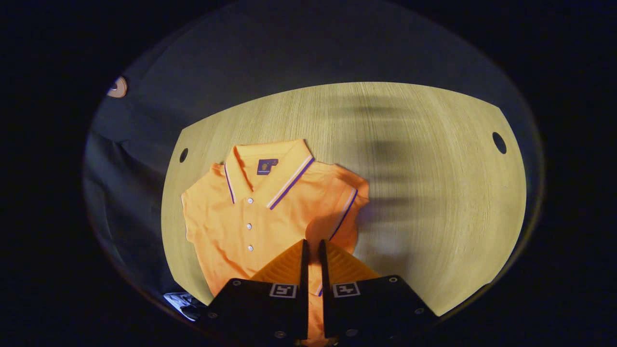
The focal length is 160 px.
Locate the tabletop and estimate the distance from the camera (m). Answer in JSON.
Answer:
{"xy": [434, 159], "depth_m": 0.172}

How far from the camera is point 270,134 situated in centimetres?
27.4

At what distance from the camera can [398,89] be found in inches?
8.65

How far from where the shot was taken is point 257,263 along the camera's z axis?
19.8 centimetres

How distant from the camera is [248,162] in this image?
260 mm

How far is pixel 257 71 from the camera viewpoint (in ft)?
0.714

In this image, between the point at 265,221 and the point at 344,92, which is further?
the point at 344,92

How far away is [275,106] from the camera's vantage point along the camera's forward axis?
0.970ft

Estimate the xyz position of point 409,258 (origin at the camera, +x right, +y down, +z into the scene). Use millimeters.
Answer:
(132, 122, 147)

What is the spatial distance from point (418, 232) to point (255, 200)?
243mm

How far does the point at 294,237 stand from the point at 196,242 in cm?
25.8

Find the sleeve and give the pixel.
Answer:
[347, 212]

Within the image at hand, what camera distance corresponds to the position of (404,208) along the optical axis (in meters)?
0.171

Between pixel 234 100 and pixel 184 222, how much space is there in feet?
1.269

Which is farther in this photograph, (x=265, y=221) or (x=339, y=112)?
(x=339, y=112)

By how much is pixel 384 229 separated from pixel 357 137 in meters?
0.154

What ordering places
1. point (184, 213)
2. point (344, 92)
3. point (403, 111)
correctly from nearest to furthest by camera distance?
point (403, 111)
point (344, 92)
point (184, 213)

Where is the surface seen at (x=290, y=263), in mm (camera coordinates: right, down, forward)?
(-14, 73, 98)

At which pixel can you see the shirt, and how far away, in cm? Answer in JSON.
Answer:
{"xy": [260, 221], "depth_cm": 21.7}

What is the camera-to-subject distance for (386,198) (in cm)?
18.3
